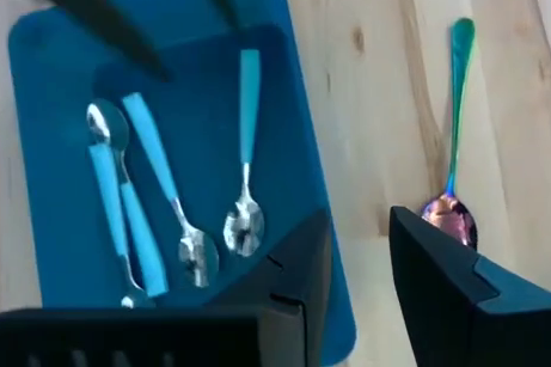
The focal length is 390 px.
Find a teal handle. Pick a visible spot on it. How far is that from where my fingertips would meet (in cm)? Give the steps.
Where the fingertips would meet: at (370, 231), depth ≈ 10.9 cm
Teal handle: at (250, 55), depth ≈ 30.4 cm
Forward = object depth − fingertip depth = 30.4 − 10.9 = 19.5 cm
Right of the fingertips ≈ -7.4 cm
Down from the fingertips ≈ -10.3 cm
Distance = √(forward² + right² + down²) = √(19.5² + (-7.4)² + (-10.3)²) = 23.3 cm
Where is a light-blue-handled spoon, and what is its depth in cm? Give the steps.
Position in the image: (242, 231)
Opposite edges: (243, 50), (243, 256)
Size in the image = 256 − 50 = 206 px
Real size ≈ 15.7 cm
Distance from the camera = focal length × real size ÷ size in the image = 390 × 15.7 ÷ 206 = 29.7 cm
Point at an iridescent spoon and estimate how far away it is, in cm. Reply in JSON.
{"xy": [446, 213], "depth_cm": 28.0}
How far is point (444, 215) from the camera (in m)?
0.279
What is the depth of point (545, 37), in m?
0.300
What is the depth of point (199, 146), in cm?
30.4
